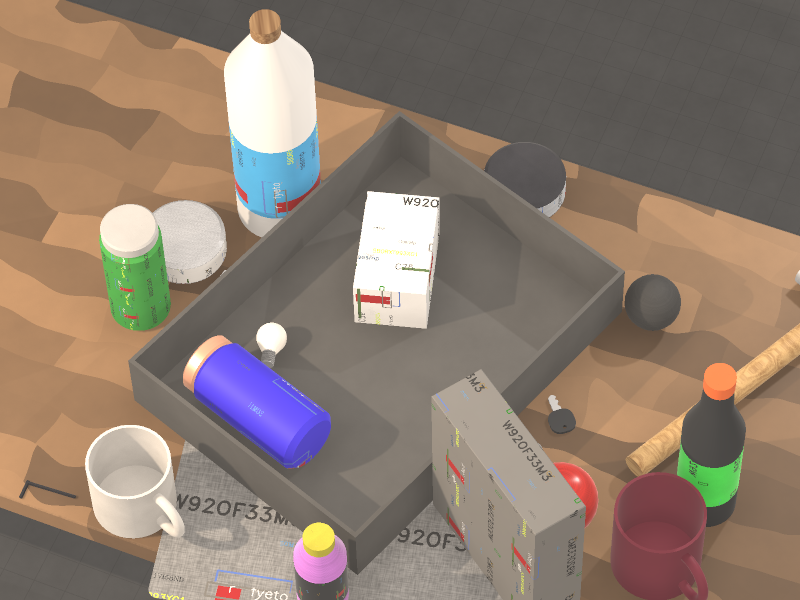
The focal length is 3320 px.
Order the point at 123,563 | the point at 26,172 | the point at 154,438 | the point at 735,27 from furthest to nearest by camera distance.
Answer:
the point at 735,27 → the point at 123,563 → the point at 26,172 → the point at 154,438

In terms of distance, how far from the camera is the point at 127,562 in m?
3.954

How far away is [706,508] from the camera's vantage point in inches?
123.41

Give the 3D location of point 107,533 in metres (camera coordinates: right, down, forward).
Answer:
(-0.285, 0.228, 3.240)

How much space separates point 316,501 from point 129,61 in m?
0.580

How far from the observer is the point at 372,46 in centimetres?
436.3

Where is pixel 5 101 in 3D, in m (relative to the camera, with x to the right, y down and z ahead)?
(-0.418, -0.210, 3.523)

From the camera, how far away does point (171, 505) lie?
10.422 ft

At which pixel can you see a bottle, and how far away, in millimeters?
[714, 444], 3108 millimeters

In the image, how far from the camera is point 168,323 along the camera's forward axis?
11.053ft

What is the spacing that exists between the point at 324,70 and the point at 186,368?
3.730 ft

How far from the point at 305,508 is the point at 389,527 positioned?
0.084 m

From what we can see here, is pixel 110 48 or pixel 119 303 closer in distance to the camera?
pixel 119 303

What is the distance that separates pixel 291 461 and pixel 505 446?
27.7 centimetres

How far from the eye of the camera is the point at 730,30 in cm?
436.8

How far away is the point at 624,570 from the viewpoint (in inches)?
124.74

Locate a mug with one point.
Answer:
(133, 483)

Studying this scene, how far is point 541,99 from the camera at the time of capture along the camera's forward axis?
4.312m

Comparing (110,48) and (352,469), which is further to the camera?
(110,48)
